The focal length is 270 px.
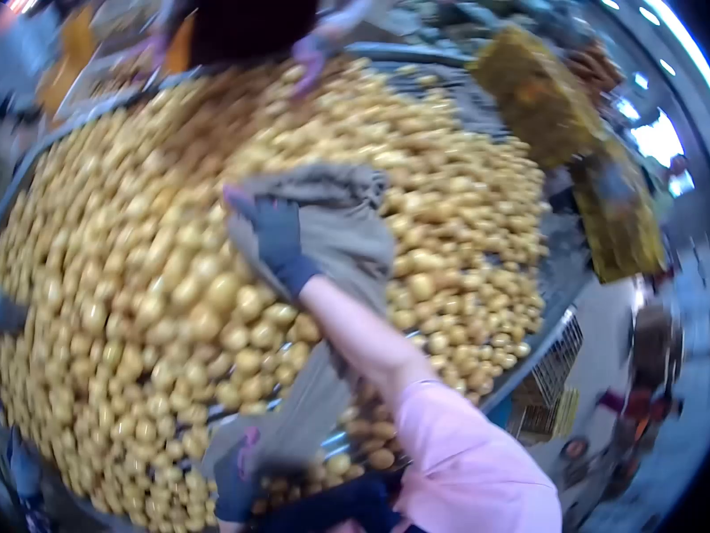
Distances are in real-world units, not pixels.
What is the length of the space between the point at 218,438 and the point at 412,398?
0.321m

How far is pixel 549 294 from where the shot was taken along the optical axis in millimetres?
714

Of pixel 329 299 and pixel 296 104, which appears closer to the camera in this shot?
pixel 329 299

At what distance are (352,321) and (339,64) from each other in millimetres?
649

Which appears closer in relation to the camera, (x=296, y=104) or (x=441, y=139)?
(x=296, y=104)

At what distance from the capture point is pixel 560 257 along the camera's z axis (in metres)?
0.736

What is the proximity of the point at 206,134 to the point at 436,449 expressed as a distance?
1.951 feet

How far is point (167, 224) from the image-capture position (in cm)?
36.4

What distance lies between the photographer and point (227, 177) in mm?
424

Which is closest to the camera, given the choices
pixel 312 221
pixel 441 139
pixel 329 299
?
pixel 329 299

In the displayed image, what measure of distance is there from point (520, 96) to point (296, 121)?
805 mm

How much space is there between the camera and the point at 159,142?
0.401 m

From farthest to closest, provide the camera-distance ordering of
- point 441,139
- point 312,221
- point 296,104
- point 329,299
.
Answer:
point 441,139, point 296,104, point 312,221, point 329,299

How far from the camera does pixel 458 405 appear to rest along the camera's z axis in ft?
0.714

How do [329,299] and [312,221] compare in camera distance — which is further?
[312,221]

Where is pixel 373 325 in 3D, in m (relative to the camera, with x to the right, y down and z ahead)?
(0.024, 0.073, 0.332)

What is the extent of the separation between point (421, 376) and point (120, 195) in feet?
1.833

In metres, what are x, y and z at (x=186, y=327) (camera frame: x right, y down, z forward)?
(-0.240, 0.090, 0.333)

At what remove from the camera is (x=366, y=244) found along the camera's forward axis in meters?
0.452

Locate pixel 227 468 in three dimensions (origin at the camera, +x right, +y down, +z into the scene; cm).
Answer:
(-16.2, 27.0, 25.9)

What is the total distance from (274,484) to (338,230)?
1.501 ft

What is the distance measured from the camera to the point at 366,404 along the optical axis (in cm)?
44.0

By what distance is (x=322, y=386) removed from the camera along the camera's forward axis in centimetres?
38.6
